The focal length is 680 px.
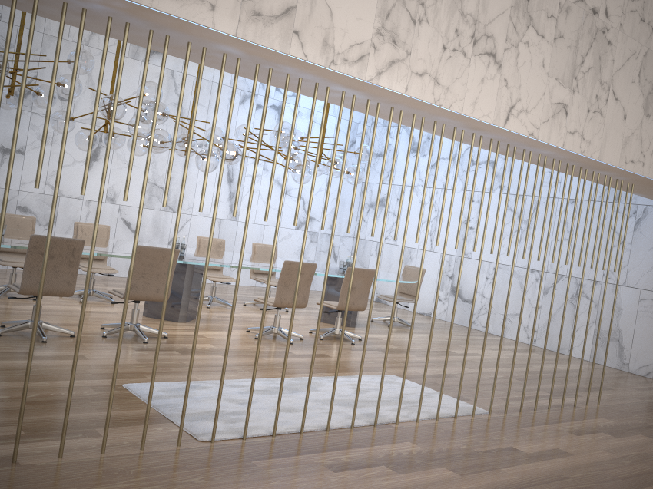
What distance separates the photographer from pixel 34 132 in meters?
10.8

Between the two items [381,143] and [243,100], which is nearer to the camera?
[243,100]

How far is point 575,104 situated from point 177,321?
526cm

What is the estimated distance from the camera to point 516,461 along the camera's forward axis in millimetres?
5011

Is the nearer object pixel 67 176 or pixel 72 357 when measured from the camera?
pixel 72 357

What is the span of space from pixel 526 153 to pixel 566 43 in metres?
1.22

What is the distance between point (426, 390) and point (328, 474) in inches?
109

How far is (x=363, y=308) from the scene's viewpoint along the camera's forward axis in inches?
356

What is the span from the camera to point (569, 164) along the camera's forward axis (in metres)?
7.00

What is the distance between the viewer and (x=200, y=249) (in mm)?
10044

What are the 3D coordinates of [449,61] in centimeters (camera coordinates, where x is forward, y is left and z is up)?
(499, -91, 136)

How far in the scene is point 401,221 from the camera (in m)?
14.1

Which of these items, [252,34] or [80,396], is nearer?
[252,34]

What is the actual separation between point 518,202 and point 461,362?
417 centimetres

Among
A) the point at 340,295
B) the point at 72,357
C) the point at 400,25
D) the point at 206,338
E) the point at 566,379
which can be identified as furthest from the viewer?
the point at 340,295

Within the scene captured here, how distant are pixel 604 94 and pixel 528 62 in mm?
1204

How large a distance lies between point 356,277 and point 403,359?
123 centimetres

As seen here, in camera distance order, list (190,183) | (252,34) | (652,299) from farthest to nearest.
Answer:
(190,183)
(652,299)
(252,34)

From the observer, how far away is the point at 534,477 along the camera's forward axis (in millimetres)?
4713

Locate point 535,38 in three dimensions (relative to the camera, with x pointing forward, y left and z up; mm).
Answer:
(5576, -1735, 1713)

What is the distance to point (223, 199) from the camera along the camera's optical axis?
42.8 feet

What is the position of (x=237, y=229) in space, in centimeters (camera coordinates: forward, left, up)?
(1332, 173, 29)

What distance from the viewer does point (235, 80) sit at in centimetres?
423
